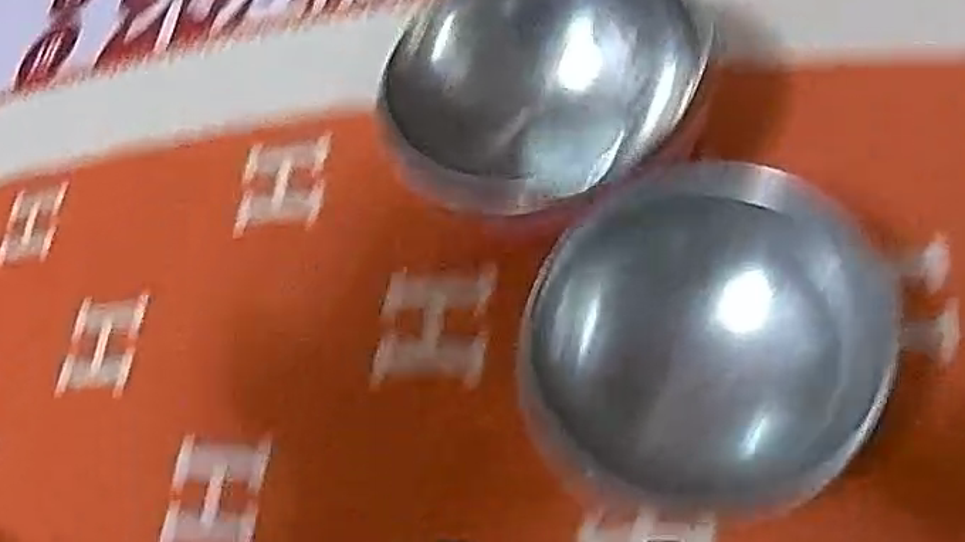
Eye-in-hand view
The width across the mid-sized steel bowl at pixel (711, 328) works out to 4 in.
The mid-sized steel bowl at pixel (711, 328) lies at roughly 11 in from the camera.
